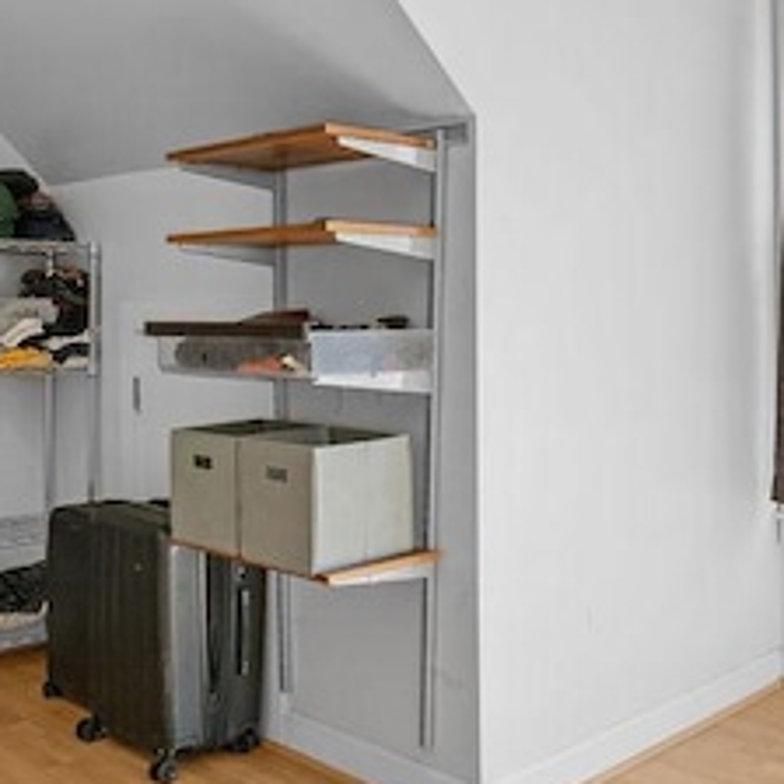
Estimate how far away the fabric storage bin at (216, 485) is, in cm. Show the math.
Endpoints: (230, 421), (230, 554)
Physical span ≈ 32.6 cm
Span in the image = 554 - 421 = 133 px
Focal length ≈ 1170 px
Distance from the camera = focal length × physical span / span in the image = 1170 × 32.6 / 133 = 286.8 cm
